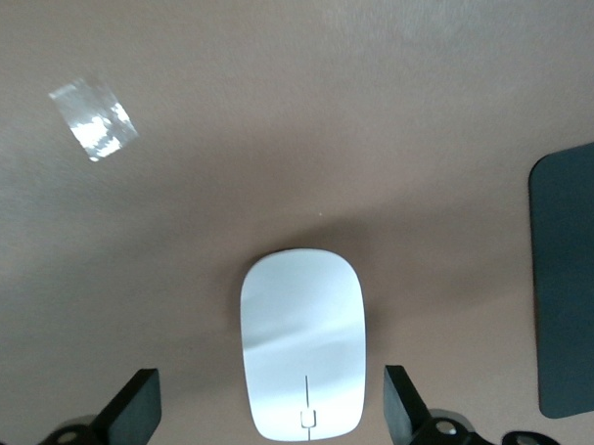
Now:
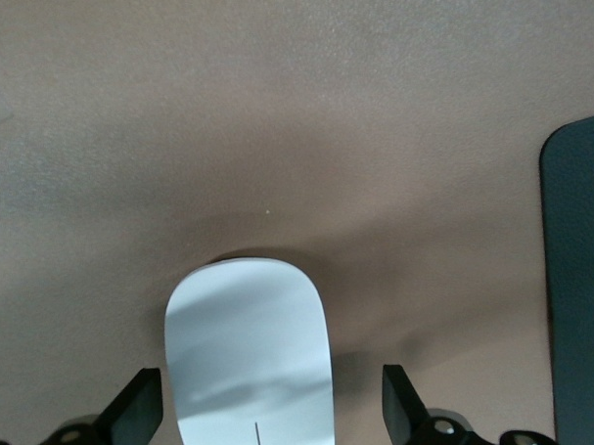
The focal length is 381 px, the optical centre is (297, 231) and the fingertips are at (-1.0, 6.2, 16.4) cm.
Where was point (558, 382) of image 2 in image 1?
[542, 359]
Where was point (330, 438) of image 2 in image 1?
[362, 372]
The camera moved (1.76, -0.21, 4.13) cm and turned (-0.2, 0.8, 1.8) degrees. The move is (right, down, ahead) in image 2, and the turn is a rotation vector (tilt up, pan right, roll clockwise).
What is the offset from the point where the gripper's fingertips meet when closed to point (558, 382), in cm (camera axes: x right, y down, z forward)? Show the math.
Same point in image 1: (542, 359)
Lens distortion: small
Corrected for the turn = (542, 359) rotated by (0.2, -0.8, -1.8) degrees = (538, 349)
Disparity in y = 349 - 382 = -33 px
Pixels from centre = 349 - 231 = 118 px
Depth = (focal length * move down - pixels from centre * move ahead) / disparity = (381 * (-0.21) - 118 * 4.13) / (-33) = (-80.01 - 487.34) / (-33) = -567.35 / (-33) = 17.2 cm
Right of the camera: about 11.9 cm
Down from the camera: about 7.0 cm
Offset = (right, down, depth) - fingertips = (11.9, 7.0, 17.2) - (-1.0, 6.2, 16.4) = (12.9, 0.8, 0.8) cm
Between the fingers? no
